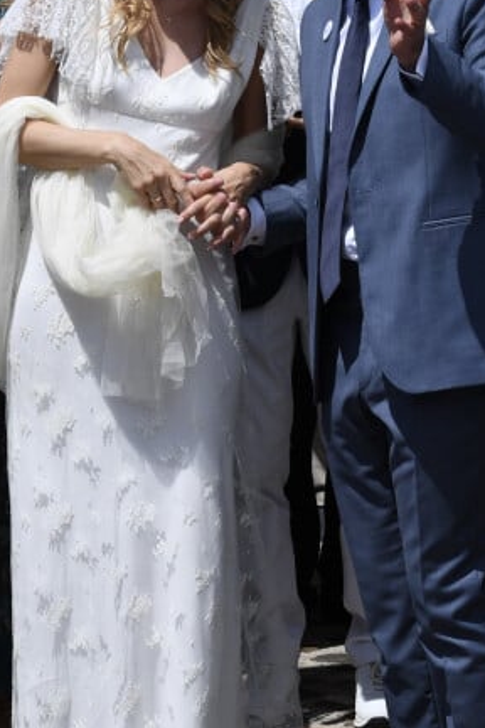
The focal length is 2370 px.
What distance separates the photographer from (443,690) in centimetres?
441

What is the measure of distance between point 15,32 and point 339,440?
1.03 meters

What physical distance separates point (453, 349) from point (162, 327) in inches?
24.0

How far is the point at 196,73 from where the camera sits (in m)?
4.70

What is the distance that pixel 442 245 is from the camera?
14.1 ft

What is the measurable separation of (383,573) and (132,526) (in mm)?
497

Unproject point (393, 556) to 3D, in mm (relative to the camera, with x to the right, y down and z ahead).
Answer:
(287, 367, 4531)

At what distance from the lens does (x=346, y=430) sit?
4525 millimetres

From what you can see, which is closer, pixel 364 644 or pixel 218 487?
pixel 218 487

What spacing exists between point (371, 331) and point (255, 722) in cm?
95

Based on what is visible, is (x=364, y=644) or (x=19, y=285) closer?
(x=19, y=285)

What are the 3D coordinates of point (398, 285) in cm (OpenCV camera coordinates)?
(28, -14, 432)

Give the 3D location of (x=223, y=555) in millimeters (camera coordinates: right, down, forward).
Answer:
(-38, 373, 4644)

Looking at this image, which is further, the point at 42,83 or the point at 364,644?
the point at 364,644

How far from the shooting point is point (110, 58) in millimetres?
4650

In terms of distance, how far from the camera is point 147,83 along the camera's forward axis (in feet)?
15.3

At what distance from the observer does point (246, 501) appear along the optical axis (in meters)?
4.79

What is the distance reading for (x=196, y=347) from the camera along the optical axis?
4626 mm

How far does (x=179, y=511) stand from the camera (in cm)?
461

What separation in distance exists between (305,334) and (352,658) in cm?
81

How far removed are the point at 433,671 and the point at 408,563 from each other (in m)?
0.20
